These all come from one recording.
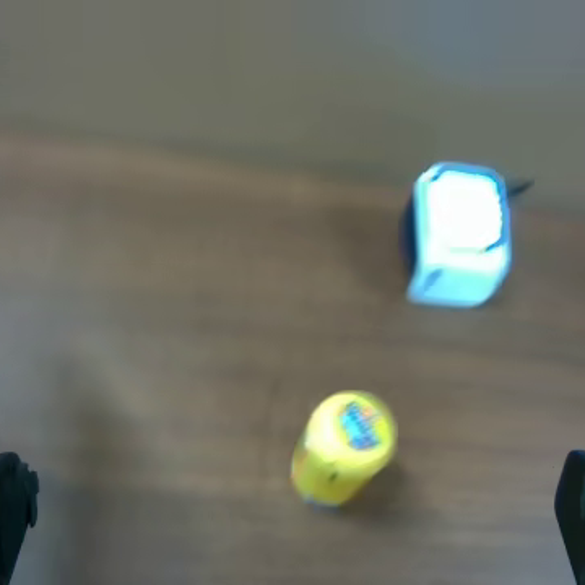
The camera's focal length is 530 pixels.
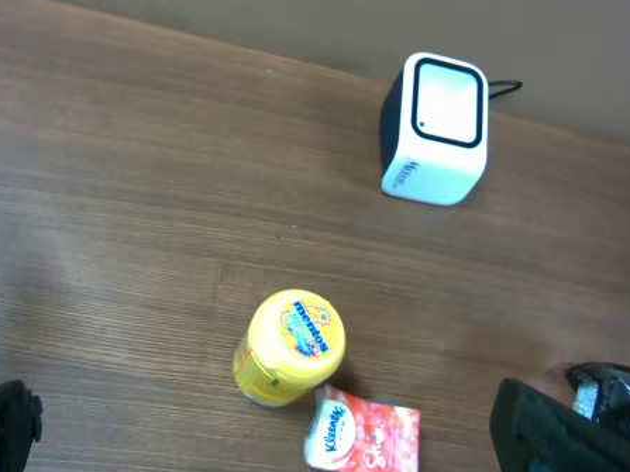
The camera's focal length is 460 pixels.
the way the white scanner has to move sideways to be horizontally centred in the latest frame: left.
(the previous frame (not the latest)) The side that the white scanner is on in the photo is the right.
